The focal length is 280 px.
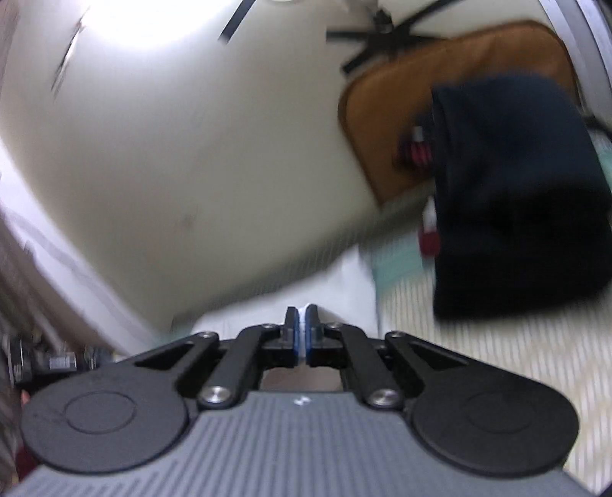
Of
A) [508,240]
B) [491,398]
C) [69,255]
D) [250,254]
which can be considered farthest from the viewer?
[69,255]

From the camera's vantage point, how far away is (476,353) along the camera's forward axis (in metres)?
0.20

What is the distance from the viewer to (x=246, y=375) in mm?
68

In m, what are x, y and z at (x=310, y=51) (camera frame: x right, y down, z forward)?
(0.006, -0.262, 0.305)

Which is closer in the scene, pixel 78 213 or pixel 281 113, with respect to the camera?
pixel 281 113

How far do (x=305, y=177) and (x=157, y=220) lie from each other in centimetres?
31.6

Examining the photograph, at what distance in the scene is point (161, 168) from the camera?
0.44m

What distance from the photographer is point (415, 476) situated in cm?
3.5

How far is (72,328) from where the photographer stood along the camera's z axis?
0.77 metres

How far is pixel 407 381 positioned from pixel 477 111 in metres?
0.26

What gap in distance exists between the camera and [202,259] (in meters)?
0.55

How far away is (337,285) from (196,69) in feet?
1.23

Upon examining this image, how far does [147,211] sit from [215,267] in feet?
0.60

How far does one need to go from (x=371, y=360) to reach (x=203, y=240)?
49.8 centimetres

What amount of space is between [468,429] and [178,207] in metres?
0.53

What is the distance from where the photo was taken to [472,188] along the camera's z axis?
20.3cm

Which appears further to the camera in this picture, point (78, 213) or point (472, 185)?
point (78, 213)

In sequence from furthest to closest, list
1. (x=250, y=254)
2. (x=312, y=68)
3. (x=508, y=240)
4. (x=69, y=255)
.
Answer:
(x=69, y=255) > (x=250, y=254) > (x=312, y=68) > (x=508, y=240)

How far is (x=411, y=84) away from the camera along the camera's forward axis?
0.962 feet

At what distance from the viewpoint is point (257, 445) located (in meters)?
0.04

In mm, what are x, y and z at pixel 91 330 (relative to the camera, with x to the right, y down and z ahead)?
(-716, 261, 735)

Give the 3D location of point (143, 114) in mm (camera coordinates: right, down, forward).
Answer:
(-272, -232, 381)

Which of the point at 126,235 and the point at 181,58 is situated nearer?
the point at 181,58
